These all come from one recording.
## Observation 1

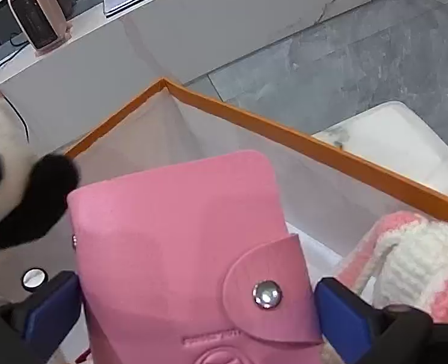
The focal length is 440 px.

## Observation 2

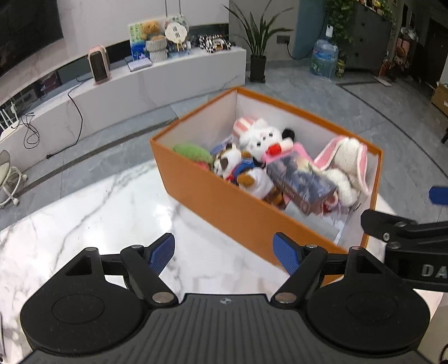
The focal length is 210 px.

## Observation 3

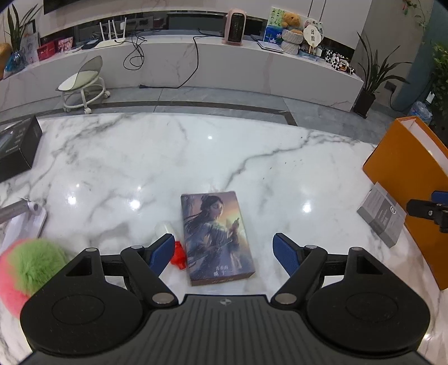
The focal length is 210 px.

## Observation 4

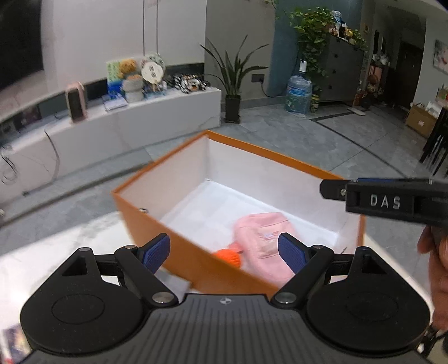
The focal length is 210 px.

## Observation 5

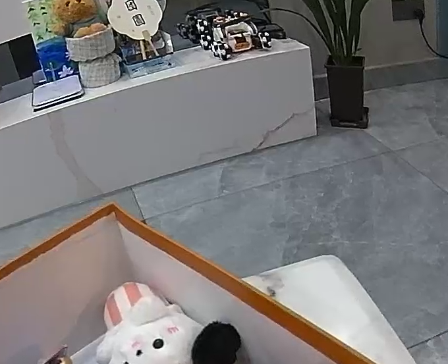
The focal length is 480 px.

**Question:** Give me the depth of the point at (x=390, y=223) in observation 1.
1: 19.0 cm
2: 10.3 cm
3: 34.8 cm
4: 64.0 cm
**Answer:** 1

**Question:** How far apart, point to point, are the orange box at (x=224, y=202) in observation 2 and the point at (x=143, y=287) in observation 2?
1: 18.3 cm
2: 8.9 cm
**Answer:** 1

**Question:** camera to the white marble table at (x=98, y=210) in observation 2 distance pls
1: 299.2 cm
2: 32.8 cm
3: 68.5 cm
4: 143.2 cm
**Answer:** 2

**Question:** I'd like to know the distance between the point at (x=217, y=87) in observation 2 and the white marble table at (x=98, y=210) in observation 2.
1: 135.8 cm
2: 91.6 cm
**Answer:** 1

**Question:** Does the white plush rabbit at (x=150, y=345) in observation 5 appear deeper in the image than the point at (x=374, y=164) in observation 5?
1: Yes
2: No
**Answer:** 2

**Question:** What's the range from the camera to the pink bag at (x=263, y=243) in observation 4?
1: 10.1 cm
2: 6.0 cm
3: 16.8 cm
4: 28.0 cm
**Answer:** 4

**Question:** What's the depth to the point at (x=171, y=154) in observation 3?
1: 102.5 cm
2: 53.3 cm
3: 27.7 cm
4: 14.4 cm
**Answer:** 3

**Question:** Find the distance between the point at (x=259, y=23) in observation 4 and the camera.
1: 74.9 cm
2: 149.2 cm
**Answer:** 2

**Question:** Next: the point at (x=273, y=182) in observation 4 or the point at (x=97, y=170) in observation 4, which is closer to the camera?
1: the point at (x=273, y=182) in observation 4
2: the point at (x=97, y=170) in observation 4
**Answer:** 1

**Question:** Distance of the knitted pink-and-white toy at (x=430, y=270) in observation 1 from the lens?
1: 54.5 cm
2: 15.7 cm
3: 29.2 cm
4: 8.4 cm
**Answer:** 2

